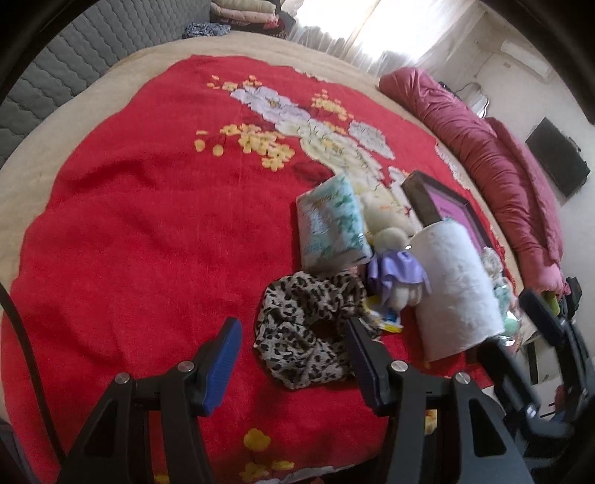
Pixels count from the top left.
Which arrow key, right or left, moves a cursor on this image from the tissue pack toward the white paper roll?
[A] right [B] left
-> [A] right
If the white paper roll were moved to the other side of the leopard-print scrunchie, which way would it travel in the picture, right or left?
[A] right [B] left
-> [B] left
